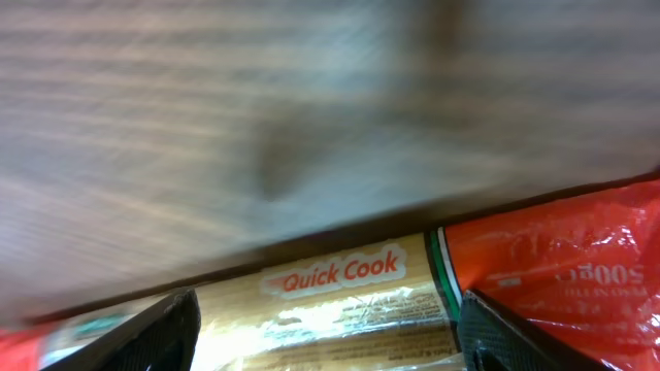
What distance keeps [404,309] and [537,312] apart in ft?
0.119

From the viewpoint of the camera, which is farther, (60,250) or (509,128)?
(60,250)

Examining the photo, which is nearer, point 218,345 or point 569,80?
point 569,80

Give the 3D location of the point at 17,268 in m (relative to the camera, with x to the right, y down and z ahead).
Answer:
(-0.170, 0.046, 0.181)

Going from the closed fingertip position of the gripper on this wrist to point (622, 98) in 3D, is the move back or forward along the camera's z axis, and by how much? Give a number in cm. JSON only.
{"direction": "back", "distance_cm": 1.8}

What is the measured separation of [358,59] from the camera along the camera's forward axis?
0.087 m

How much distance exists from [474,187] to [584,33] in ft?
0.142

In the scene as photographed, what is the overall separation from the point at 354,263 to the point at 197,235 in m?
0.065

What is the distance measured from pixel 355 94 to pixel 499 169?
0.045 metres

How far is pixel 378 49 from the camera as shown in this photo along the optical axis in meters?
0.084

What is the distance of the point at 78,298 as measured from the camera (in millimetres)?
181

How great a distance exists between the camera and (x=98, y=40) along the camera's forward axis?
102 millimetres

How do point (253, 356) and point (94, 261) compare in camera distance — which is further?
point (94, 261)

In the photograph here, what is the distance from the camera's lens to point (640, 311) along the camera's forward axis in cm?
8.6

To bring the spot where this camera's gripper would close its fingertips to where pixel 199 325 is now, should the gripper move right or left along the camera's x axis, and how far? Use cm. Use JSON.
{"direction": "left", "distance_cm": 3.7}

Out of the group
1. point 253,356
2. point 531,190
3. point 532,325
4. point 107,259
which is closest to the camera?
point 532,325

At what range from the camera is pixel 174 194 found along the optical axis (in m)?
0.125

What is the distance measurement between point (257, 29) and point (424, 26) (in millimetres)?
43

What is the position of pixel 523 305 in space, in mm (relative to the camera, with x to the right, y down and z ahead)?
(55, 34, 93)

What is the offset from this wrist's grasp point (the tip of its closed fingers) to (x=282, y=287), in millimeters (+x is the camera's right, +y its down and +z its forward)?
(-16, 1, 22)

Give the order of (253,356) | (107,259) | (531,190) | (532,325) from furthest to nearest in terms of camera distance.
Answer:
(107,259) → (253,356) → (531,190) → (532,325)

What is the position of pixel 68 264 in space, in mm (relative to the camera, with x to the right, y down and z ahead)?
(-130, 41, 167)

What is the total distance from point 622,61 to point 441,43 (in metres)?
0.039

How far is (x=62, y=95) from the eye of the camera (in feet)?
0.380

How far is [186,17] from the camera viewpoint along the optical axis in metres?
0.092

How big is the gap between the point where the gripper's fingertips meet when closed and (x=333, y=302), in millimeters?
14

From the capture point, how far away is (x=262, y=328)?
116 millimetres
